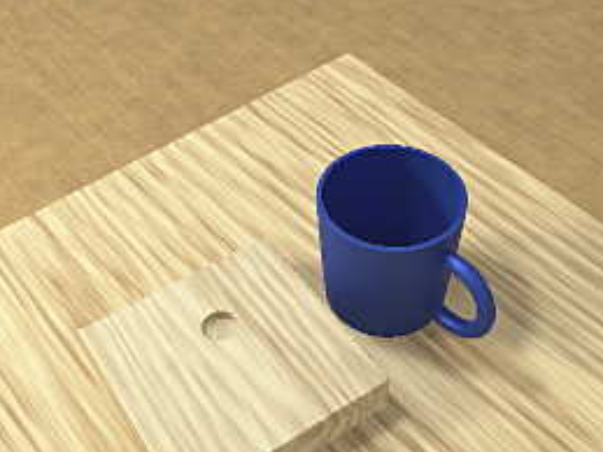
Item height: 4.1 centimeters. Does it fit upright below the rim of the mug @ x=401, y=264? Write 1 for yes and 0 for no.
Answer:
1
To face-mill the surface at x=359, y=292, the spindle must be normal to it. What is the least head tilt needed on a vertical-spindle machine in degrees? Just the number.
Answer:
86
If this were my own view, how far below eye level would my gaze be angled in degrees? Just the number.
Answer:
47
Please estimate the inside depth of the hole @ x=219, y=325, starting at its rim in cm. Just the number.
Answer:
0.7
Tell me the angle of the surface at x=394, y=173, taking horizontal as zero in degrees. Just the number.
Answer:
87
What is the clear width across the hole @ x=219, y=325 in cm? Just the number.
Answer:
2.0
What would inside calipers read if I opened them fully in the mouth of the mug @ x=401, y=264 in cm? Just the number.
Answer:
7.6
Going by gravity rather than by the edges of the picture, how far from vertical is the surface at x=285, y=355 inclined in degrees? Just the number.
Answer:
90
